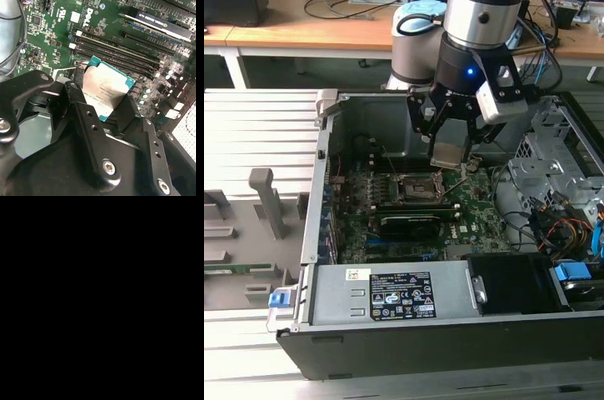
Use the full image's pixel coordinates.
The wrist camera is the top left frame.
[INFO] the cpu at (x=104, y=87) depth (from camera): 14.3 cm
[INFO] the spot at (x=97, y=17) depth estimate: 24.0 cm
[INFO] more distant: the spot at (x=113, y=79) or the spot at (x=77, y=137): the spot at (x=113, y=79)
[INFO] farther of the spot at (x=3, y=188) and the spot at (x=178, y=152): the spot at (x=178, y=152)
[INFO] the spot at (x=181, y=122) z-depth: 30.1 cm
[INFO] viewer distance to the spot at (x=8, y=160): 5.8 cm
[INFO] est. distance the spot at (x=77, y=137) to the cpu at (x=104, y=87): 7.4 cm
